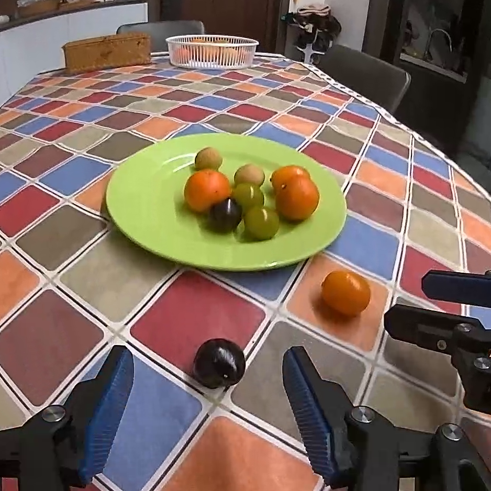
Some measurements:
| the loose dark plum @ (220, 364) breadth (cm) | 2.9 |
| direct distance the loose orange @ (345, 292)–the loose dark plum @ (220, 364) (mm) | 96 |
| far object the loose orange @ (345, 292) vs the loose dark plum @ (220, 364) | loose orange |
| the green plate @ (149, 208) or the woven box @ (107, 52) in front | green plate |
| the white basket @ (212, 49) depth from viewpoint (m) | 0.697 |
